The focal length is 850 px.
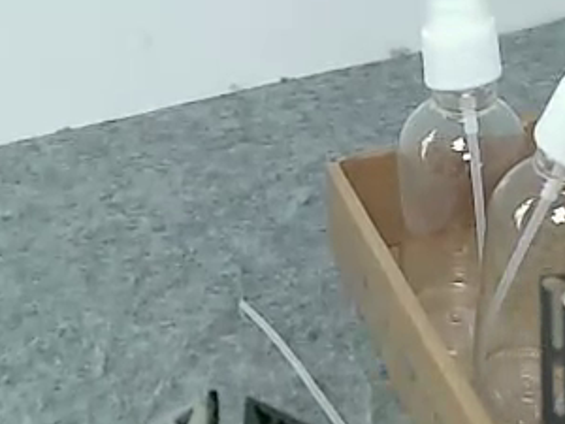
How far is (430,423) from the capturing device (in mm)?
246

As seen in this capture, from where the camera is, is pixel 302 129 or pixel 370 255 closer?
pixel 370 255

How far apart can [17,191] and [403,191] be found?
7.59 inches

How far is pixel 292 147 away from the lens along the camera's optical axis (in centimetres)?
38.9

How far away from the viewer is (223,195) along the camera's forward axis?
0.368 m

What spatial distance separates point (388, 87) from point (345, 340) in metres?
0.165

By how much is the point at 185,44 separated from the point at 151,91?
2.9 centimetres

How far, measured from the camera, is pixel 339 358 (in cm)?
28.9

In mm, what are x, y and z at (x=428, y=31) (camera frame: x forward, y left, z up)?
(238, -40, 50)

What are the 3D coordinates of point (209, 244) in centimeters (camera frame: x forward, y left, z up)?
(34.3, 2.9, -1.3)

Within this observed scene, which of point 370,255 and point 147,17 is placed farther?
point 147,17

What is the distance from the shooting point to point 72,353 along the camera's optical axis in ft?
1.005

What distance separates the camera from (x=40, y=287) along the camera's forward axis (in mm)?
335

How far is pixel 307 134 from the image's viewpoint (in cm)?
39.6

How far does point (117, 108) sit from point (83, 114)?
1.7cm

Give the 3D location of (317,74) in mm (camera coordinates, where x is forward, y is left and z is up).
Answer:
(439, -18, 70)

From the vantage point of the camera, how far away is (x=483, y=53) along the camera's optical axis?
0.233 metres

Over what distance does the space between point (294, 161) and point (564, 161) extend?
0.604 feet

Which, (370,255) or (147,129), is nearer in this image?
(370,255)

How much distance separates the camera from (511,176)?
23.4 cm

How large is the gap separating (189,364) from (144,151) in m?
0.138
